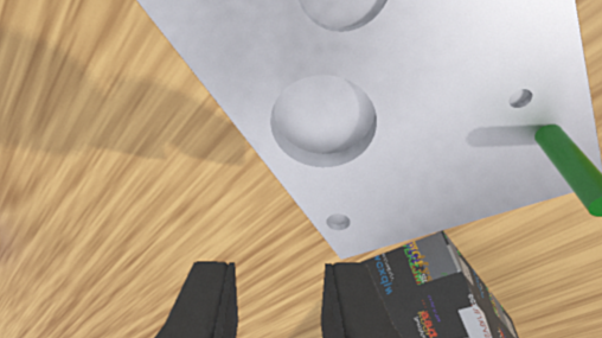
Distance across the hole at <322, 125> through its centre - 1.6 in
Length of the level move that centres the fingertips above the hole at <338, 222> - 1.7 in
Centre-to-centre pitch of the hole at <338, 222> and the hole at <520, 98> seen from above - 3.5 in
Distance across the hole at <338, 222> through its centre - 0.5 in
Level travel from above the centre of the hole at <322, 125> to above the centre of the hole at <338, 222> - 2.1 in
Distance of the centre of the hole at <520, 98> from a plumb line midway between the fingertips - 3.2 in
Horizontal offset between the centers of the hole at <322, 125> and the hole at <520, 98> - 2.7 in
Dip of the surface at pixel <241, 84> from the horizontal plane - 0°
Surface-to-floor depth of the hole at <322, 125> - 0.4 in
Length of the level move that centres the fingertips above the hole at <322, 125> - 0.7 in
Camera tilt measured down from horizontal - 52°
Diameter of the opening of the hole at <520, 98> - 0.3 in
